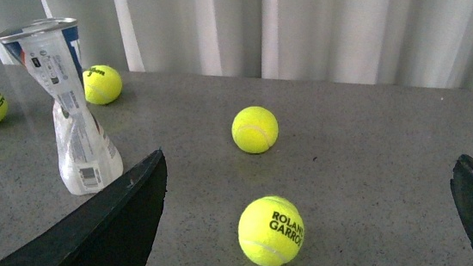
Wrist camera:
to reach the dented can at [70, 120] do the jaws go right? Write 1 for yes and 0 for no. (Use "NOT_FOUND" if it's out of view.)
0

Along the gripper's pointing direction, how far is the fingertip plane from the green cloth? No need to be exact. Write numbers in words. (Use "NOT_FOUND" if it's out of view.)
NOT_FOUND

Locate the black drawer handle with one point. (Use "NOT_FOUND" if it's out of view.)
NOT_FOUND

